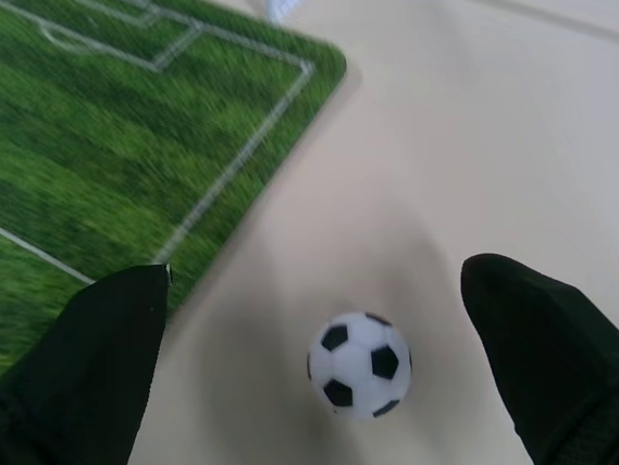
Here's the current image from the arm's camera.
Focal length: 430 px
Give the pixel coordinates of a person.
Person not visible

Point to the soccer ball.
(360, 365)

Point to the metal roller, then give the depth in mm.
Not in view

